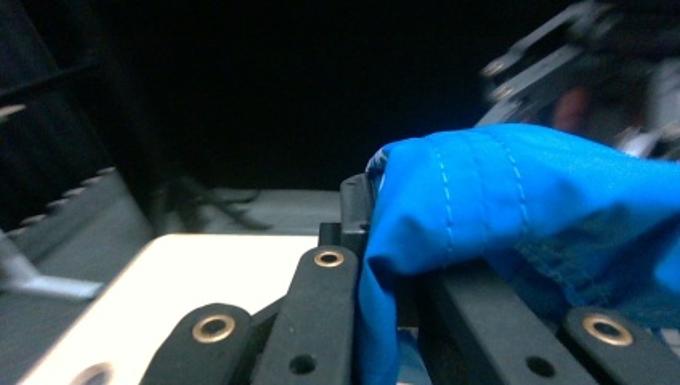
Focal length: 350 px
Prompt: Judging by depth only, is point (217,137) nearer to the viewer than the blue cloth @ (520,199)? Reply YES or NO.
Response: NO

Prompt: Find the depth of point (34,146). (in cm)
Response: 190 cm

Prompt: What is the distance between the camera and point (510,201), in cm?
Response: 7 cm

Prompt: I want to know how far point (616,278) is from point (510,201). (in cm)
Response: 3 cm

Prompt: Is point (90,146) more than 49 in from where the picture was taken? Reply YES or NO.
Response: YES

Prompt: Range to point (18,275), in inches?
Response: 55 in

